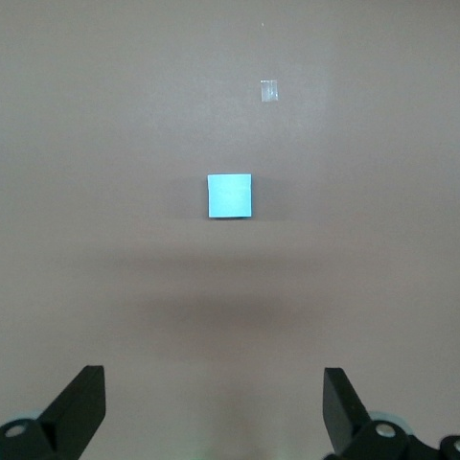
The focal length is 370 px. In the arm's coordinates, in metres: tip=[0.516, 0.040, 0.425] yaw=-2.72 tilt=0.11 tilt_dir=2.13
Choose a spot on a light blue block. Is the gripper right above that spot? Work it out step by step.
Light blue block: pixel (228, 189)
Going straight down, the gripper lands at: (227, 218)
Offset right in the picture ~ 0.002 m
Offset up in the picture ~ 0.049 m
Picture right, in the arm's axes = (cos(yaw), sin(yaw)) = (cos(-2.72), sin(-2.72)) = (-0.912, -0.409)
Picture up, in the arm's axes = (-sin(yaw), cos(yaw)) = (0.409, -0.912)
Move = offset right * picture right + offset up * picture up = 0.002 * (-0.912, -0.409) + 0.049 * (0.409, -0.912) = (0.018, -0.046) m
Goal = tip + move = (0.516, 0.040) + (0.018, -0.046) = (0.534, -0.006) m
Distance to move = sqrt(0.018**2 + (-0.046)**2) = 0.049 m
Lined up (within 0.02 m)? 0.049 >= 0.02, so no
